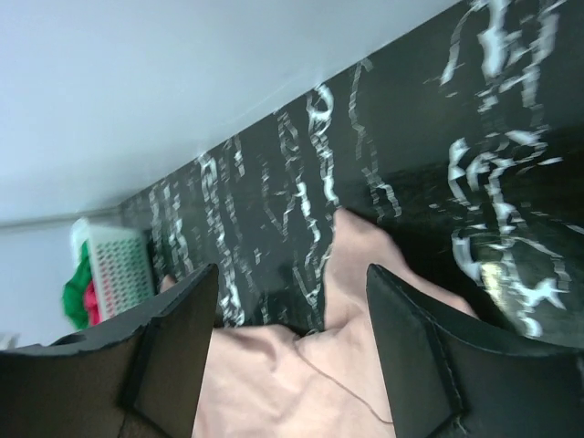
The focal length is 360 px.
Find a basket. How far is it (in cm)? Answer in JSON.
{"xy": [119, 255], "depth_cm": 65.3}
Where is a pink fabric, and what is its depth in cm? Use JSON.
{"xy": [275, 383], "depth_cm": 37.4}
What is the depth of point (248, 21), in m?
0.163
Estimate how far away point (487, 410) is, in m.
0.060
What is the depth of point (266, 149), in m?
0.339
